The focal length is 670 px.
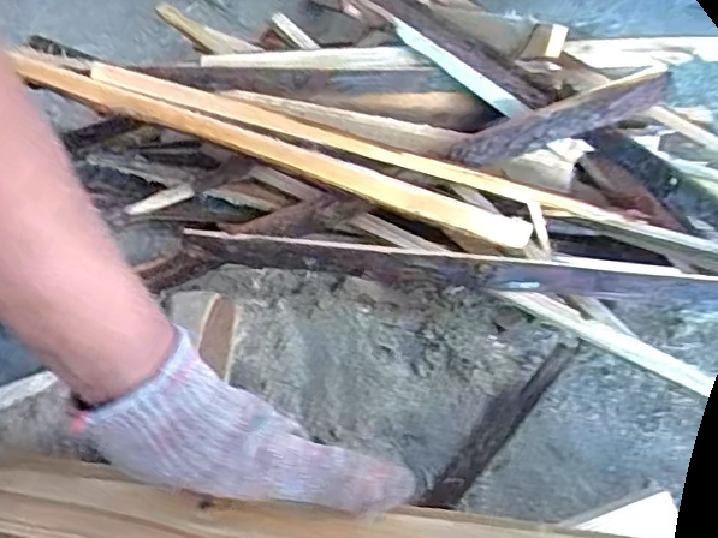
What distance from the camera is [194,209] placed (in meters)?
0.601

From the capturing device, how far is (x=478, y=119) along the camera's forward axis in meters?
0.566

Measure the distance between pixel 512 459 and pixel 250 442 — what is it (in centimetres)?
21.7

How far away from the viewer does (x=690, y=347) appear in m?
0.502

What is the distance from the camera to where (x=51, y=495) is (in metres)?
0.402

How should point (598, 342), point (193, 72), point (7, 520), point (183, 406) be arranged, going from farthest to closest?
point (193, 72), point (598, 342), point (7, 520), point (183, 406)

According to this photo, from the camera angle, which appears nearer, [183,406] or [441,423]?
[183,406]

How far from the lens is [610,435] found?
457 mm

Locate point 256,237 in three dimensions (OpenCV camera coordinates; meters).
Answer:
(-0.081, -0.025, 0.529)

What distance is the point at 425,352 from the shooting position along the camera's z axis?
514mm

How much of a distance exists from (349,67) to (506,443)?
36.7 cm

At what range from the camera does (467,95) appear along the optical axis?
1.904ft

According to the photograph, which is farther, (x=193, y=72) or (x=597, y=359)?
(x=193, y=72)

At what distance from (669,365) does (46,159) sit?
391 mm

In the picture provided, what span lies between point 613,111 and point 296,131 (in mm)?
247

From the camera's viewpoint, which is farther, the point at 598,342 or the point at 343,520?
the point at 598,342

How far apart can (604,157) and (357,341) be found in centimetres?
24.6

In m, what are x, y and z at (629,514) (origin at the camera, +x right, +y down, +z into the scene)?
(0.120, 0.109, 0.296)

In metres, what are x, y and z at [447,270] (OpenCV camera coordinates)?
(0.067, 0.001, 0.501)

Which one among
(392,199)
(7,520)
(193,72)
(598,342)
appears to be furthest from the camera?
(193,72)

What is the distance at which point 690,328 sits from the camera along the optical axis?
1.672 feet

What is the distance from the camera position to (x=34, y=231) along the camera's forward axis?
0.857 feet

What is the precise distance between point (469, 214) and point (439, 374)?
123 mm
